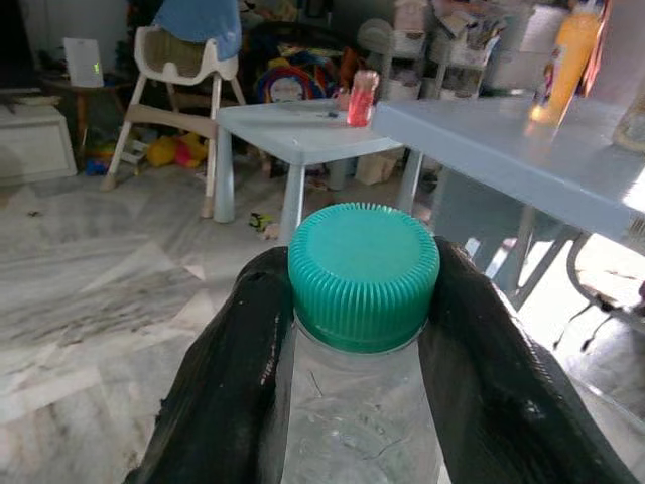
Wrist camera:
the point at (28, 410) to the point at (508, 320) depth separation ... 85.9 cm
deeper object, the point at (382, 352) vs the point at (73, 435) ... the point at (73, 435)
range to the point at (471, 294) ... 7.3 cm
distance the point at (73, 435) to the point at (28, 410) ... 12.9 cm
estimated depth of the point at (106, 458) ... 86.3 cm
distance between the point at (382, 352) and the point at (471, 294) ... 2.0 cm
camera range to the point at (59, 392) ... 97.1 cm
